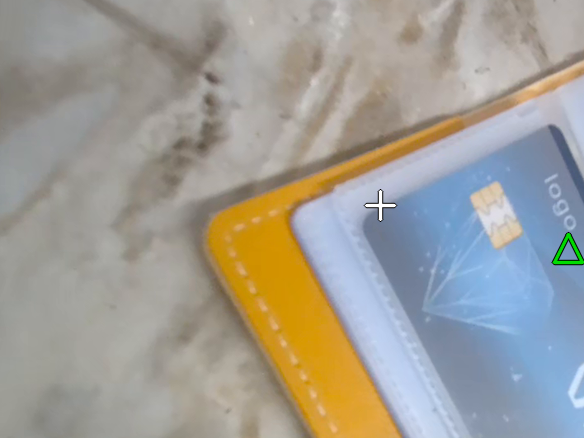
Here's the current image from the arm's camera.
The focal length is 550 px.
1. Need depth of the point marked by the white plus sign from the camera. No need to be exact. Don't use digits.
Ten centimetres
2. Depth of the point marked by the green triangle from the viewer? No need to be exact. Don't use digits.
Eleven centimetres
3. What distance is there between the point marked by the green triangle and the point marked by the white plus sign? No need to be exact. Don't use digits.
Four centimetres
